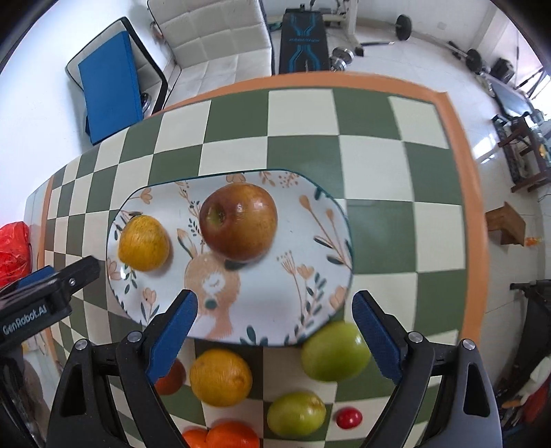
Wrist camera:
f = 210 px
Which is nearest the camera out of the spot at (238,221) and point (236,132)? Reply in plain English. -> The spot at (238,221) sits closer.
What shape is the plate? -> Oval
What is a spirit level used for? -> It is used to check whether a surface is perfectly horizontal or vertical.
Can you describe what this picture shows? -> Black gripper fingers reach over a checkered table where several fruits sit on and around a white plate with a leafy pattern, with chairs and other equipment in the background.
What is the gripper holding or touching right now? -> Nothing, as far as can be seen
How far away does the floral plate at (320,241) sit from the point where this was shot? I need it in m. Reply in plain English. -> The camera is 0.187 m from the floral plate at (320,241).
